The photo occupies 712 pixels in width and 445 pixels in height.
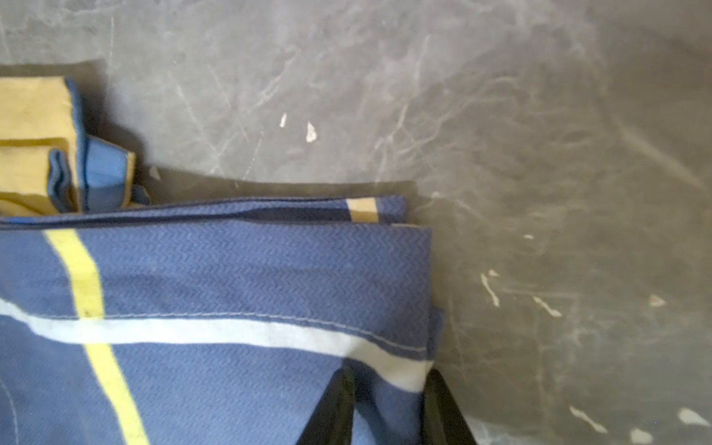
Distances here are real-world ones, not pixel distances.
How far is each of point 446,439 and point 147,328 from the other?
0.097 meters

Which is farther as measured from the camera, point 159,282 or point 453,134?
point 159,282

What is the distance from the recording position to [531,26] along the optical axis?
2.71 inches

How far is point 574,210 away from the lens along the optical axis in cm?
7.5

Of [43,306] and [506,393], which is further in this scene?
[43,306]

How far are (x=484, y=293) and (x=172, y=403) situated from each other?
0.365 feet

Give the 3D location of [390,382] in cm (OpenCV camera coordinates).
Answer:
(1.0, 4.1, 8.4)

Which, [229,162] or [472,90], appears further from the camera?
[229,162]

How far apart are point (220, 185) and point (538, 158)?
10.0 cm

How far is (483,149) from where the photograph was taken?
0.079 metres

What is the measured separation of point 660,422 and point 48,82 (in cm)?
21.2

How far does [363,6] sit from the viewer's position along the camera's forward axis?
0.081 metres

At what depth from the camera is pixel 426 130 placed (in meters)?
0.083

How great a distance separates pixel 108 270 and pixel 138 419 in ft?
0.179

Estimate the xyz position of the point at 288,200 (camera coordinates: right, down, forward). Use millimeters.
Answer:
(-20, -6, 95)

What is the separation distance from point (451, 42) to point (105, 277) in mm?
125

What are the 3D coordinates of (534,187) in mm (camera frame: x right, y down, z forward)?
(47, -9, 77)

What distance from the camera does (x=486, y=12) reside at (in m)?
0.071

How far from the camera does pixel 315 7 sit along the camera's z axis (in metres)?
0.085

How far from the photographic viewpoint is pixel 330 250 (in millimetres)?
87

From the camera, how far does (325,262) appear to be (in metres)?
0.089
